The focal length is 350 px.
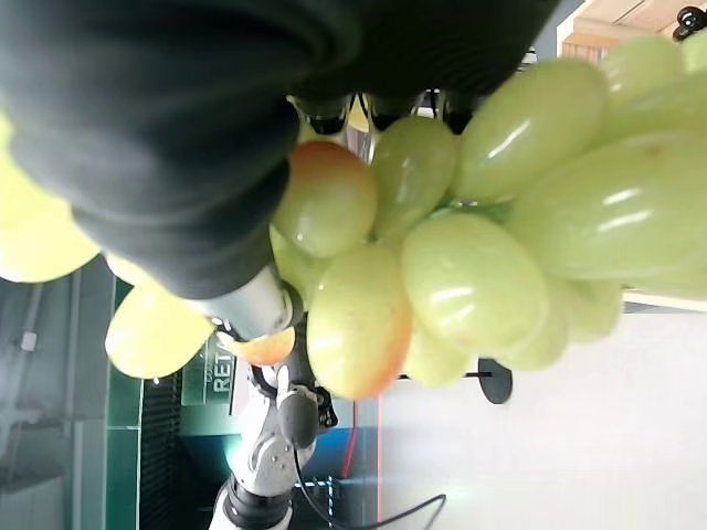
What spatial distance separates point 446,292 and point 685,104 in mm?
57

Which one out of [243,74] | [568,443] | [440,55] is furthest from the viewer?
[568,443]

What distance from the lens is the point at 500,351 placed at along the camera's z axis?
0.255 ft

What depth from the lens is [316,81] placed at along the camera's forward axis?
71mm

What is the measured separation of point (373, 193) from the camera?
88mm

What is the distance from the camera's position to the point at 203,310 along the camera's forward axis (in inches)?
3.24

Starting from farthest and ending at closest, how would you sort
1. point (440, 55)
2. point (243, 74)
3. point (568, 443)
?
1. point (568, 443)
2. point (440, 55)
3. point (243, 74)

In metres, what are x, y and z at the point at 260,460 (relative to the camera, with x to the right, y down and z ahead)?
(-0.072, 0.166, 0.324)

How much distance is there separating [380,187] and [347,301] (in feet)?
0.104

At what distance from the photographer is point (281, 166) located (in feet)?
0.224

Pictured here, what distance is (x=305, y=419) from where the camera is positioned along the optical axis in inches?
12.85

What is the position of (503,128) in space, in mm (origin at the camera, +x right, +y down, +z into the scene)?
(36, -34, 77)

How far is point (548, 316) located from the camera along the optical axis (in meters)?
0.079

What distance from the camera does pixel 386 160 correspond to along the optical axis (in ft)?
0.294

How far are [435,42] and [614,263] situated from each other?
0.176 feet

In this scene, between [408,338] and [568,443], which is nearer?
[408,338]

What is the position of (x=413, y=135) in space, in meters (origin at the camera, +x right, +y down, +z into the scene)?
(0.019, -0.036, 0.086)

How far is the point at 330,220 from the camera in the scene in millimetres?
85

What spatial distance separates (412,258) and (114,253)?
6.2cm

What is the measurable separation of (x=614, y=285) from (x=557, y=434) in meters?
1.450

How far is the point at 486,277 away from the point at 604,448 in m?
1.300

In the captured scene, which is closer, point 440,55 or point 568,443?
point 440,55

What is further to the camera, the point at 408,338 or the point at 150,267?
the point at 408,338
